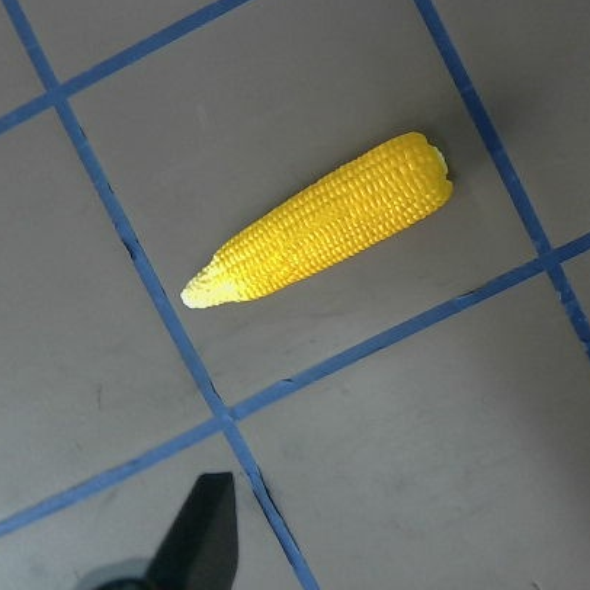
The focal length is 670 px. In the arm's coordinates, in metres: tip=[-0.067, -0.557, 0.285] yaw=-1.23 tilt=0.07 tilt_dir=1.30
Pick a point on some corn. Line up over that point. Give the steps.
Corn: pixel (397, 183)
Going straight down, the gripper lands at: (427, 303)
Error right in the picture: about -0.017 m
Error up in the picture: about 0.077 m
Picture right, in the arm's axes = (cos(yaw), sin(yaw)) = (cos(-1.23), sin(-1.23)) = (0.334, -0.942)
Picture up, in the arm's axes = (-sin(yaw), cos(yaw)) = (0.942, 0.334)
Move = error right * picture right + error up * picture up = -0.017 * (0.334, -0.942) + 0.077 * (0.942, 0.334) = (0.067, 0.042) m
Goal = tip + move = (-0.067, -0.557) + (0.067, 0.042) = (0.000, -0.515) m
Length of the move = sqrt(0.067^2 + 0.042^2) = 0.079 m
Lined up to begin with (within 0.02 m)? 0.079 >= 0.02, so no
